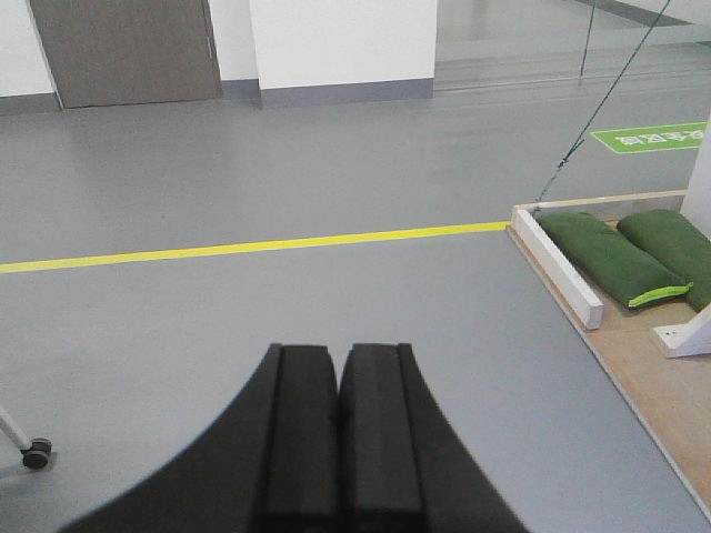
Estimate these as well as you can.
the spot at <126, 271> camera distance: 1.74 m.
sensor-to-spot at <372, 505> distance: 0.09 m.
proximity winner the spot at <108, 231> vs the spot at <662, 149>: The spot at <108, 231>.
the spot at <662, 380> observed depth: 1.24 m.
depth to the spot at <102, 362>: 1.39 m.
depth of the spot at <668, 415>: 1.15 m.
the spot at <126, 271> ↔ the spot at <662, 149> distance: 2.16 m.
